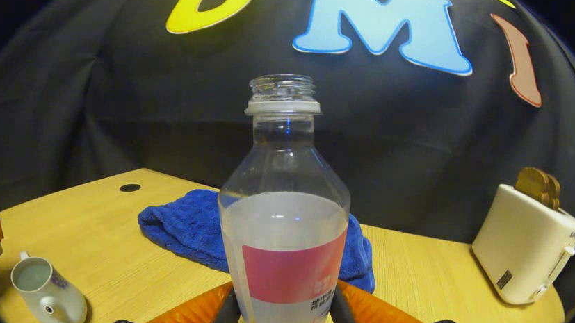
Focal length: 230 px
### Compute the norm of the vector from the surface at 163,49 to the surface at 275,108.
Roughly 664 mm in a straight line.

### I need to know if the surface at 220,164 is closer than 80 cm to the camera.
Yes.

